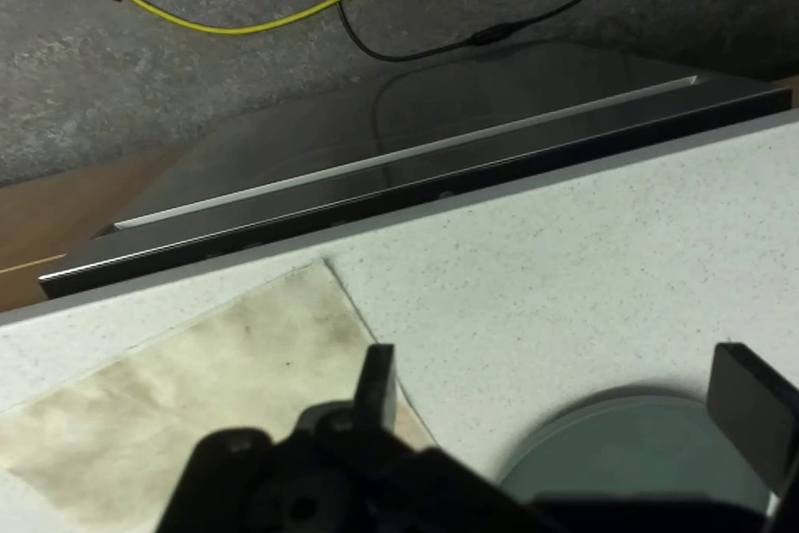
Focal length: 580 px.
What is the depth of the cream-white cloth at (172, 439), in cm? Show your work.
True size ≈ 28.3 cm
Endpoints: (48, 500), (370, 343)
Size in the image = √((370 - 48)² + (500 - 343)²) = 358 px
Distance from the camera = focal length × true size / size in the image = 580 × 28.3 / 358 = 45.8 cm
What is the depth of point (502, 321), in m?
0.43
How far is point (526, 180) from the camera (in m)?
0.40
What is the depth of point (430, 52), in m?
1.18
